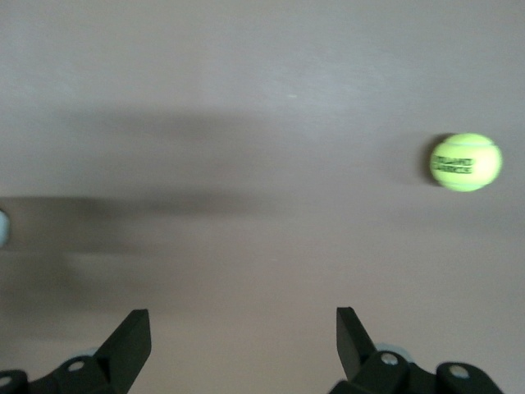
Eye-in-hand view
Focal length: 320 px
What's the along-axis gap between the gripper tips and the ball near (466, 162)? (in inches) ~7.6 inches
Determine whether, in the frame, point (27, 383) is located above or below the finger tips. Below
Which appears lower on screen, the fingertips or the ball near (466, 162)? The fingertips
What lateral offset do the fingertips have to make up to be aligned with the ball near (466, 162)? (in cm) Right 23.7 centimeters
